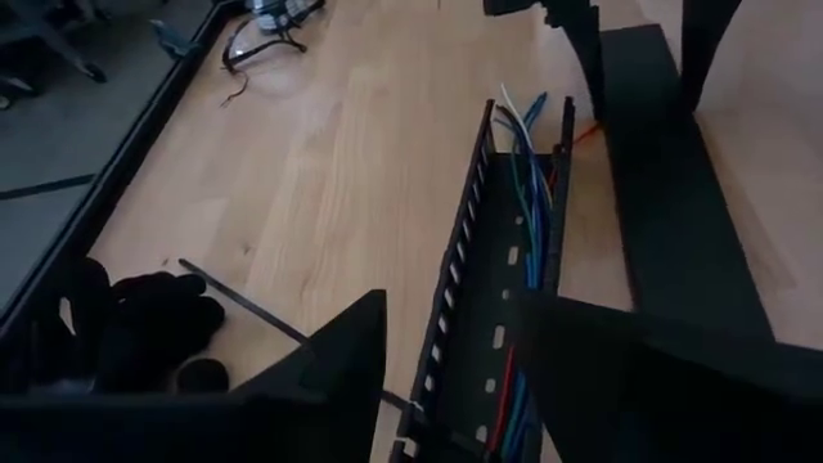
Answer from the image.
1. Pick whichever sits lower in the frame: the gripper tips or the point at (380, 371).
the point at (380, 371)
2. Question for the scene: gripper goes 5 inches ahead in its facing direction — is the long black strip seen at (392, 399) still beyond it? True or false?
false
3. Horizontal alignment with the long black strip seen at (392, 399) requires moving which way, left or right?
left
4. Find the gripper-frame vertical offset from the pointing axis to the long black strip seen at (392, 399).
down: 3.7 inches
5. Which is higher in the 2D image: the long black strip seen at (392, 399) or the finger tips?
the finger tips
